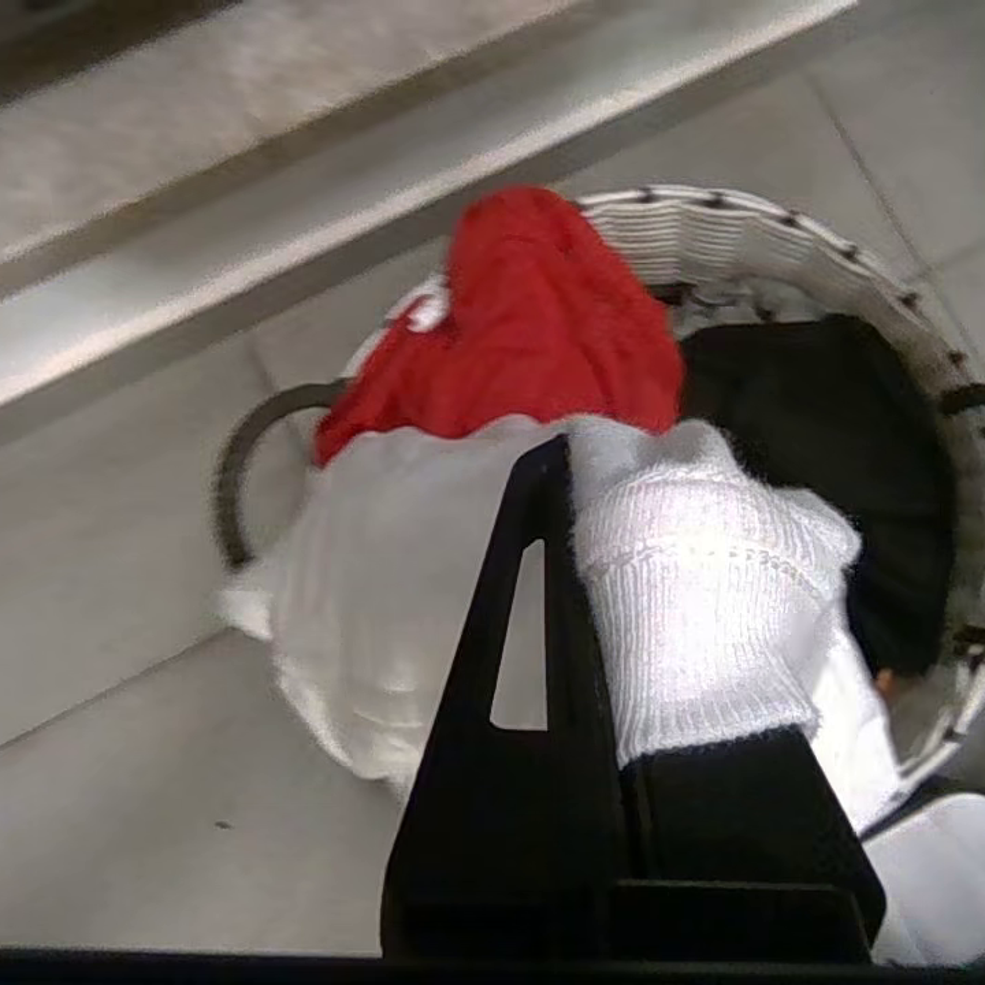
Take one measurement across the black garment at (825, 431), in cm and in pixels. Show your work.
Real size ≈ 18.3 cm
Opposite edges: (747, 326), (946, 595)
Size in pixels = sqrt((946 - 747)^2 + (595 - 326)^2) = 335 px
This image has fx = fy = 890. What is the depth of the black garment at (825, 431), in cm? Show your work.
Depth = focal length * real size / size in pixels = 890 * 18.3 / 335 = 48.6 cm
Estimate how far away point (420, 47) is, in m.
0.56
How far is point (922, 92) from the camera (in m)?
0.86
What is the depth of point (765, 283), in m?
0.54
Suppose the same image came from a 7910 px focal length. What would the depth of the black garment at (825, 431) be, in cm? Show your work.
Depth = focal length * real size / size in pixels = 7910 * 18.3 / 335 = 432.1 cm
